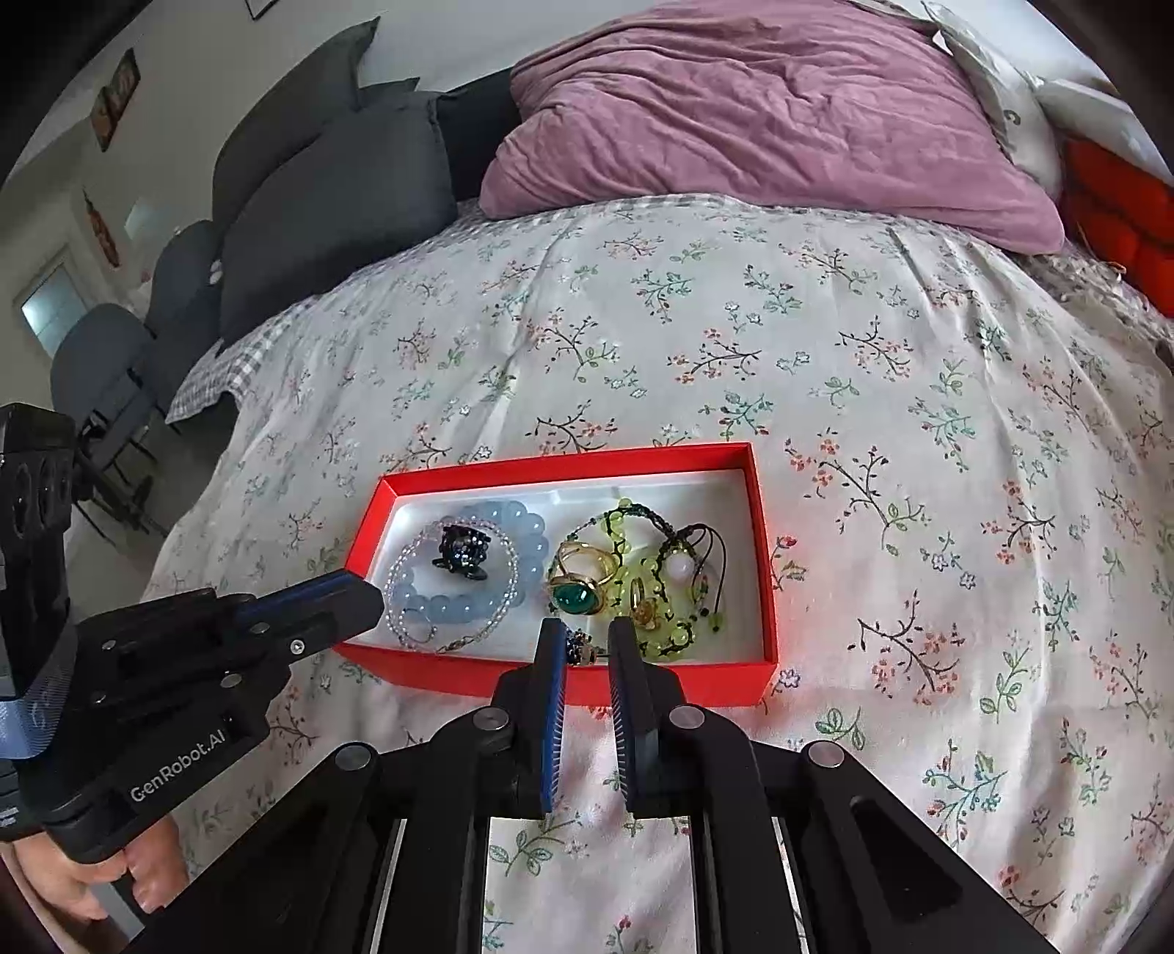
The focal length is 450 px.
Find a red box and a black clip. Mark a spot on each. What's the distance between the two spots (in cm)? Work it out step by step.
Red box: pixel (566, 464), depth ~ 19.6 cm
Black clip: pixel (463, 551), depth ~ 18.4 cm
Offset in the image plane ~ 5.6 cm
Depth offset = 19.6 - 18.4 = 1.2 cm
Straight-line distance = sqrt(offset in the image plane**2 + depth offset**2) = sqrt(5.6**2 + 1.2**2) = 5.7 cm
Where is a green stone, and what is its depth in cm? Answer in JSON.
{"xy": [577, 595], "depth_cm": 16.2}
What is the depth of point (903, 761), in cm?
12.5
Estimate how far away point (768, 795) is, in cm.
6.4
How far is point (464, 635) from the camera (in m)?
0.169
